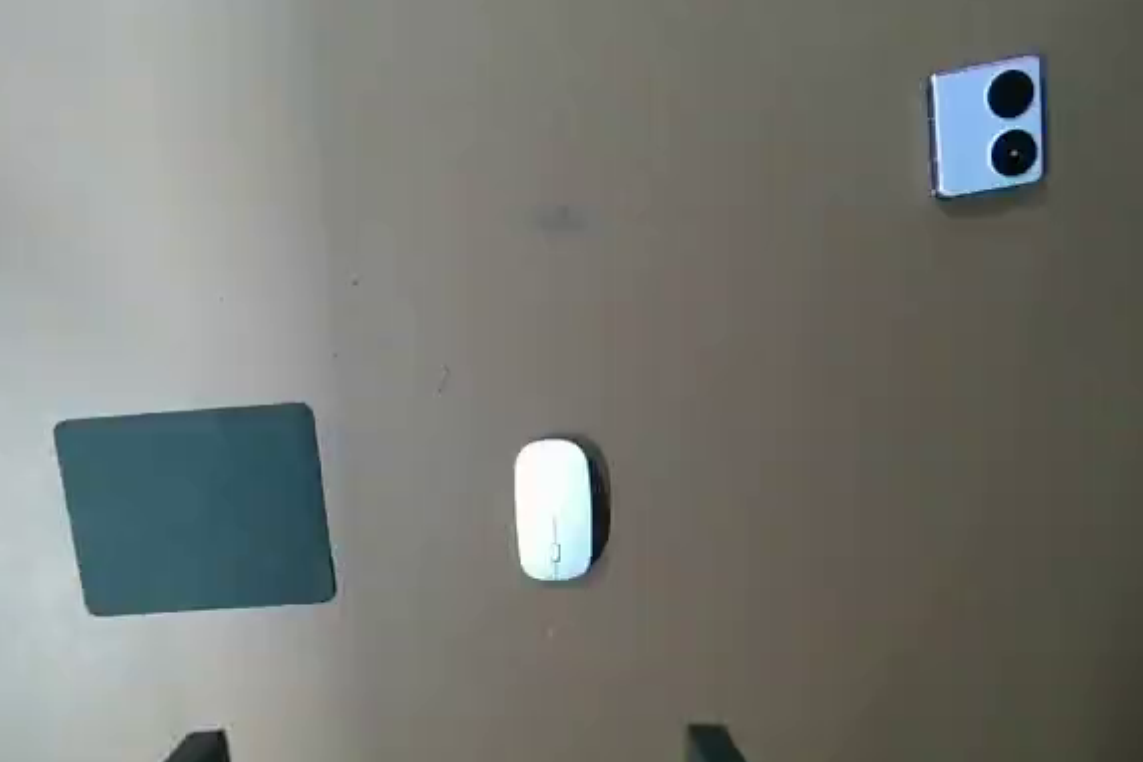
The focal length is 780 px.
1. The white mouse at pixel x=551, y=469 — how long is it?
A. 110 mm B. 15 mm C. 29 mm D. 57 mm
A
